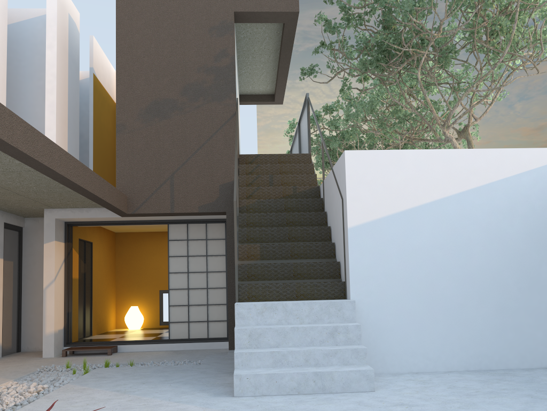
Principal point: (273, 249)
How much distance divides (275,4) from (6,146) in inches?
199

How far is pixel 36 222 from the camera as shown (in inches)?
308

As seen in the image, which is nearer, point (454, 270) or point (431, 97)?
point (454, 270)

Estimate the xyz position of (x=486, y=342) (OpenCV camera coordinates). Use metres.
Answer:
(2.13, 0.93, 4.72)

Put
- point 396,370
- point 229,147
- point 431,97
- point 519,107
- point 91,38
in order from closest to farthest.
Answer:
1. point 396,370
2. point 229,147
3. point 91,38
4. point 519,107
5. point 431,97

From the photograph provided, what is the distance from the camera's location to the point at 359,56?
7.82m

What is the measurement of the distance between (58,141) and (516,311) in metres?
6.65

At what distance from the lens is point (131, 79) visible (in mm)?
6932

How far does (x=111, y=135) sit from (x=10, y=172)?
217 inches

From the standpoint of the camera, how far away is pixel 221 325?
7485 millimetres

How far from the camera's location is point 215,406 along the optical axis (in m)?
3.52

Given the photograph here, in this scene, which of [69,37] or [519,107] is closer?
[69,37]

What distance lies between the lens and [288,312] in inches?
177

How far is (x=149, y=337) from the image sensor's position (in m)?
8.08

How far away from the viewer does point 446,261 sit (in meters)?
4.77

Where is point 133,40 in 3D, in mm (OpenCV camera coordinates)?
(-2074, -3097, 6977)

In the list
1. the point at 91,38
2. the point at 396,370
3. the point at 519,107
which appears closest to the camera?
the point at 396,370

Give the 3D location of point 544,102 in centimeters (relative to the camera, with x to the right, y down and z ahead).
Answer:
(955, -519, 1662)

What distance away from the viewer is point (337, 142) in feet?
39.7

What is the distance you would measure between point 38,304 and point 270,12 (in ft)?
19.4

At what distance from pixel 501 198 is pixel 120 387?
13.7 feet

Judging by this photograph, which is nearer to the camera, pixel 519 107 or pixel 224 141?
pixel 224 141

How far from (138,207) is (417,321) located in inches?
165
